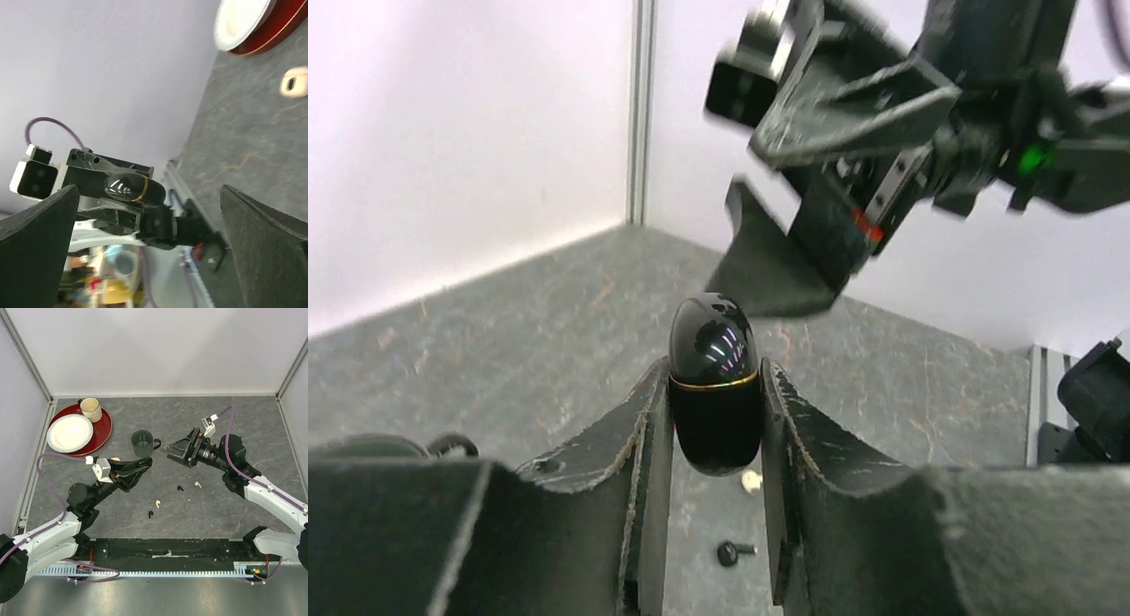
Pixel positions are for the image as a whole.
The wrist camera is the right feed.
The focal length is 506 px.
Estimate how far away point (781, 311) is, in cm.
25.1
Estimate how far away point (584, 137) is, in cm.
82.9
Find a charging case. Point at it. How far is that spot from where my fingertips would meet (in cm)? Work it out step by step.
Where the fingertips would meet: pixel (720, 373), depth ≈ 14.9 cm
Charging case: pixel (713, 385), depth ≈ 12.1 cm
Ahead = object depth - fingertip depth = 12.1 - 14.9 = -2.8 cm
Right of the fingertips ≈ -0.2 cm
Down from the fingertips ≈ 0.0 cm
Total distance = √(ahead² + right² + down²) = √((-2.8)² + (-0.2)² + 0.0²) = 2.8 cm
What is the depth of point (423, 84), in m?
0.585
